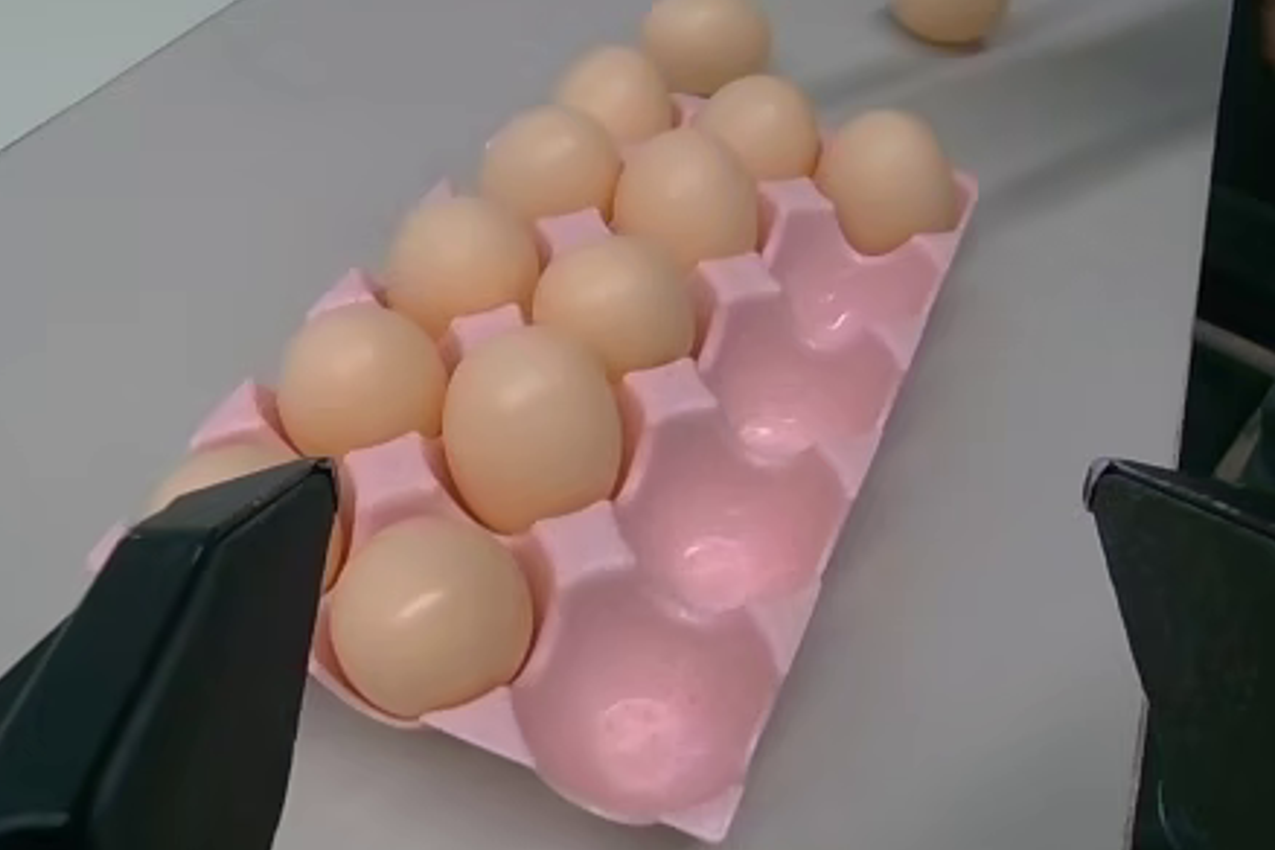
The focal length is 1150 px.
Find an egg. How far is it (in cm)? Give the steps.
Position in the image: (435, 606)
Opposite edges: (331, 646), (525, 582)
Apparent size = sqrt((525 - 331)^2 + (646 - 582)^2) = 204 px
Physical size ≈ 3.7 cm
Distance from the camera = focal length * physical size / apparent size = 1150 * 3.7 / 204 = 20.9 cm
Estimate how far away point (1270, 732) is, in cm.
7.7
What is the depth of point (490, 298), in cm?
26.9
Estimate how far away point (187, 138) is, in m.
0.381
